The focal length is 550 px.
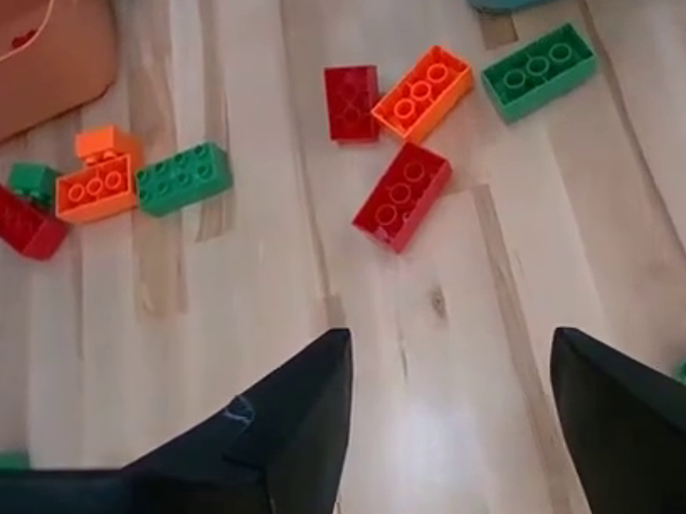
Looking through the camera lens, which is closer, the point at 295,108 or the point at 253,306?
the point at 253,306

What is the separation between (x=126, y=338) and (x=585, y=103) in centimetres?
34.9

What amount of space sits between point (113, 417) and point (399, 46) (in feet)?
1.07

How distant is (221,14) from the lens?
0.46m

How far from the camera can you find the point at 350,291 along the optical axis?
1.163ft

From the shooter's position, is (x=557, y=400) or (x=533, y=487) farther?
(x=533, y=487)

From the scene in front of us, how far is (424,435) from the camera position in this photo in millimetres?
313

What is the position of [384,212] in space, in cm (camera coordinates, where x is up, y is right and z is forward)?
(2.8, 2.6, 33.9)

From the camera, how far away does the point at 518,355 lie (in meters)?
0.30

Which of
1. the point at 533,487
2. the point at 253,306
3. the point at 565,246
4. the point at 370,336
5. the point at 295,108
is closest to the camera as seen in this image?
the point at 533,487

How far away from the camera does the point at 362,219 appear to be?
1.127ft

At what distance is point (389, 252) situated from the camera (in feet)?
1.15

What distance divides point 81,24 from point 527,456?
0.44 metres

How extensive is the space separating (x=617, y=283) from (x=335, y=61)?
254 mm

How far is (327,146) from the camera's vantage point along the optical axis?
0.39 metres

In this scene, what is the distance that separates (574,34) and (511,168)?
0.299ft

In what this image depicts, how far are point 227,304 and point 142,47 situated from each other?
0.25 m

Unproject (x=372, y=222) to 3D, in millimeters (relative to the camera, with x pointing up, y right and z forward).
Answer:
(21, 19, 341)

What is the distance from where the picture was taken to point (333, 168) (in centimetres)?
38.4

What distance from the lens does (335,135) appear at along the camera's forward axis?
37.9 cm

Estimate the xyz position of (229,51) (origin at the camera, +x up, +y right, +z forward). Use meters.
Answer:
(0.163, -0.088, 0.448)

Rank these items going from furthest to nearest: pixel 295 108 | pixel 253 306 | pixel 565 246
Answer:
pixel 295 108, pixel 253 306, pixel 565 246

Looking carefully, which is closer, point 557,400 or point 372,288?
point 557,400
